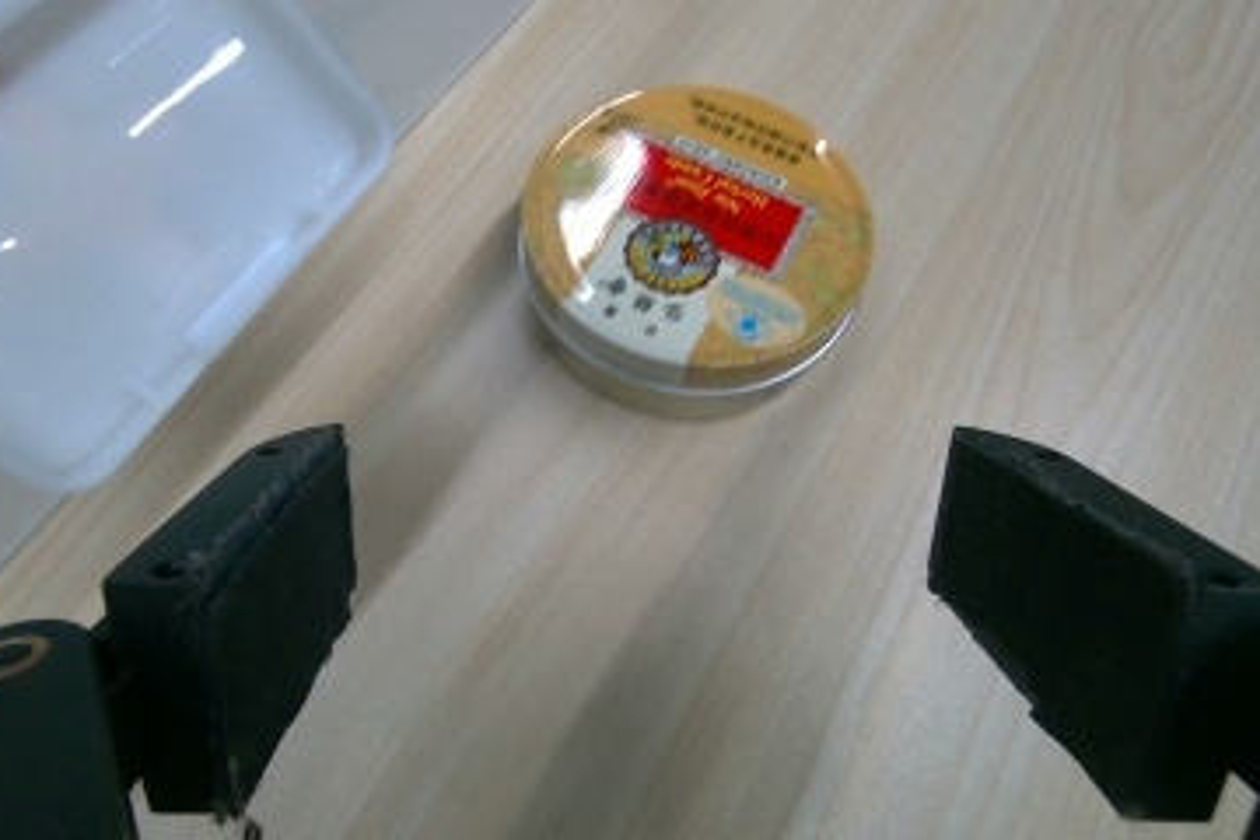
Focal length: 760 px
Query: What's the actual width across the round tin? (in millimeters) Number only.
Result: 68
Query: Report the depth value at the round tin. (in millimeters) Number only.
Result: 152
